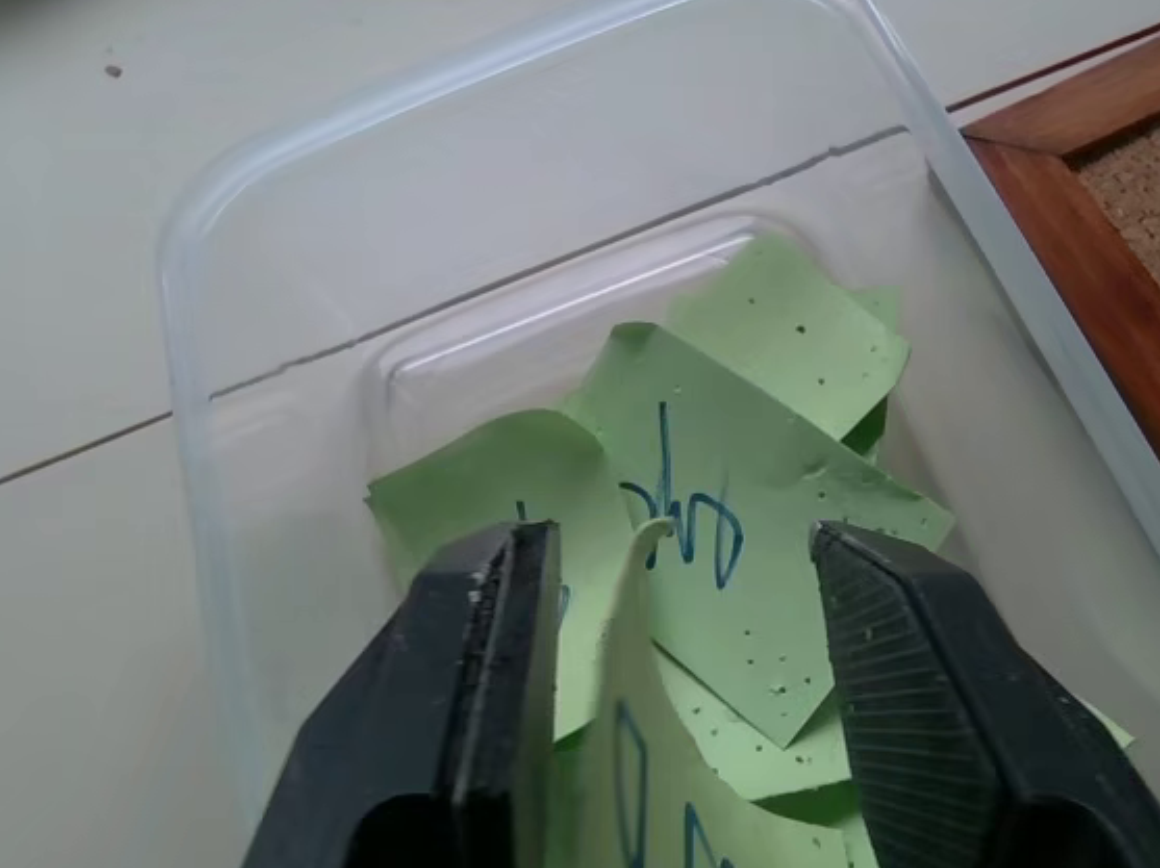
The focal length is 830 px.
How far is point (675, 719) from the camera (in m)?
0.133
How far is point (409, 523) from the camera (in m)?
0.153
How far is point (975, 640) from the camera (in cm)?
6.9
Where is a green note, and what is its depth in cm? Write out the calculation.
Location: (709, 454)
Edges: (654, 602), (794, 412)
Size in pixels = sqrt((794 - 654)^2 + (602 - 412)^2) = 236 px
Actual size: about 4.2 cm
Depth = focal length * actual size / size in pixels = 830 * 4.2 / 236 = 14.8 cm
